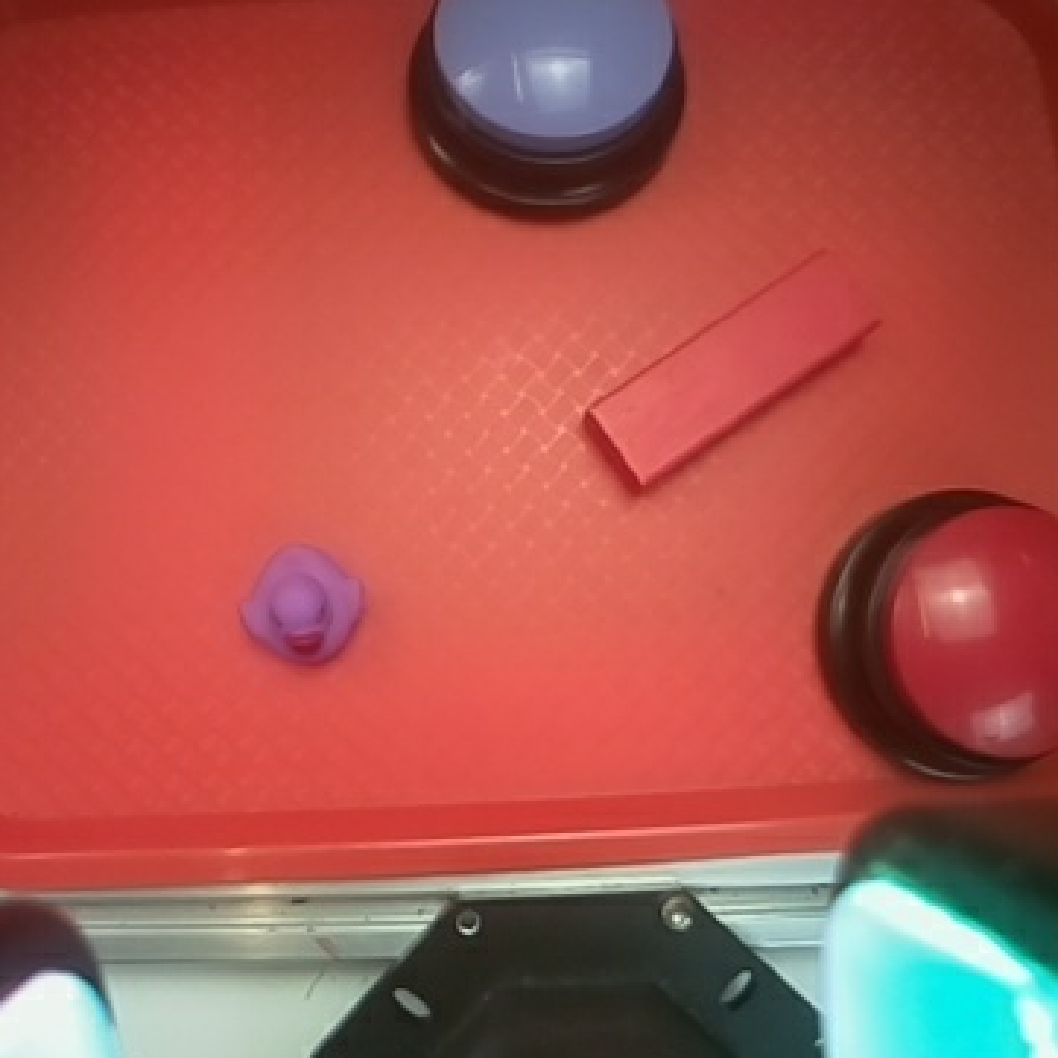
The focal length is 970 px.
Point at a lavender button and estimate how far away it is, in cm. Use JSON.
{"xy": [547, 56], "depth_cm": 28.5}
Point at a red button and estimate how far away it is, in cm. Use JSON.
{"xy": [998, 632], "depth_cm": 26.3}
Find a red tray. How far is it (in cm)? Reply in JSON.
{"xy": [182, 778], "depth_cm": 29.4}
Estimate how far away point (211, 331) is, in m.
0.308
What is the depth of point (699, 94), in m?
0.315
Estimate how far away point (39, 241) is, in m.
0.309
